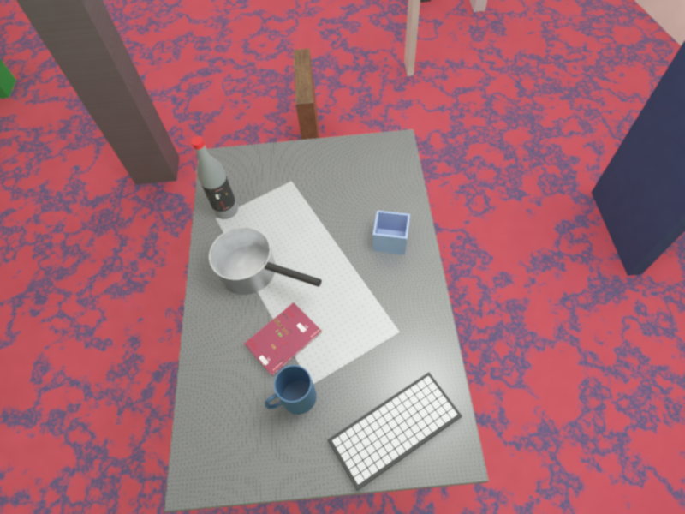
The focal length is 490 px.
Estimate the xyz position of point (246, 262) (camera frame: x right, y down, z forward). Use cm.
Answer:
(-28.1, 1.6, 142.4)

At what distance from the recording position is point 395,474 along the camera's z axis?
111.9cm

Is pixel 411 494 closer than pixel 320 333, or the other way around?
pixel 320 333

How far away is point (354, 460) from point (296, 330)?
1.173ft

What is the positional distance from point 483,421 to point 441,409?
1020 mm

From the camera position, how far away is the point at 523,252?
97.58 inches

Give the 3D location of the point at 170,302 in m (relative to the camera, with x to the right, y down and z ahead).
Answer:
(-0.857, 0.229, 2.433)

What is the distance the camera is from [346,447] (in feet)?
3.734

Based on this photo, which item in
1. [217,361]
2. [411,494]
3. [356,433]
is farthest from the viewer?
[411,494]

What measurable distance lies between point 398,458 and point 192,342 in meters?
0.613

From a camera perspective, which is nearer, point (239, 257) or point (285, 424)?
point (285, 424)

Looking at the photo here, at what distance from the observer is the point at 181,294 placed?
8.054 feet

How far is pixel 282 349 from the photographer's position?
1.273m

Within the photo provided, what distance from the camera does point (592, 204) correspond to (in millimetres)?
2608

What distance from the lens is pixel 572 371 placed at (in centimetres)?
215.6

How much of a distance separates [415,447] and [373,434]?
10.1cm

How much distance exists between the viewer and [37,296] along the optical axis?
2490 mm

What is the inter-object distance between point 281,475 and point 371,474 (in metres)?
0.209

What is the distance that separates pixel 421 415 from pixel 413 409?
0.025 meters

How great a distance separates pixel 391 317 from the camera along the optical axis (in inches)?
51.94

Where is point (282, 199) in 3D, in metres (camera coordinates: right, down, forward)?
(-0.188, -0.183, 1.543)

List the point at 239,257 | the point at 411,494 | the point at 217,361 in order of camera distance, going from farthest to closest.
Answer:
the point at 411,494, the point at 239,257, the point at 217,361
